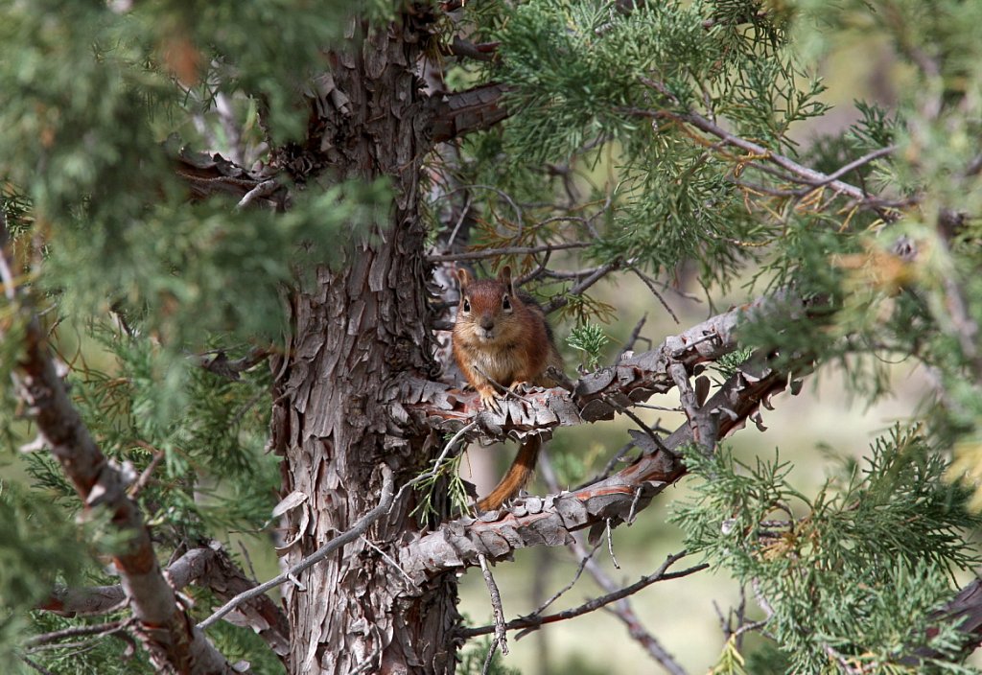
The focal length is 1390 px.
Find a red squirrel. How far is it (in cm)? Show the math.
Pixel: (502, 359)
Edges: (501, 269), (517, 492)
Apparent span = sqrt((517 - 501)^2 + (492 - 269)^2) = 224 px
Actual span: about 21.9 cm
Depth = focal length * actual span / apparent span = 1390 * 21.9 / 224 = 135.9 cm
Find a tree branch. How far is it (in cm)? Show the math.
Pixel: (587, 499)
Edges: (413, 578), (803, 366)
Apparent span = sqrt((803 - 413)^2 + (578 - 366)^2) = 444 px
Actual span: about 35.0 cm
Depth = focal length * actual span / apparent span = 1390 * 35.0 / 444 = 109.6 cm
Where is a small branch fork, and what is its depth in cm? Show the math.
Pixel: (592, 602)
Edges: (456, 634), (706, 563)
Apparent span = sqrt((706 - 456)^2 + (634 - 563)^2) = 260 px
Actual span: about 21.9 cm
Depth = focal length * actual span / apparent span = 1390 * 21.9 / 260 = 117.1 cm
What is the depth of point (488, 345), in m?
1.368
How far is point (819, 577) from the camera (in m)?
0.995
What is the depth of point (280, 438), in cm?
118.0
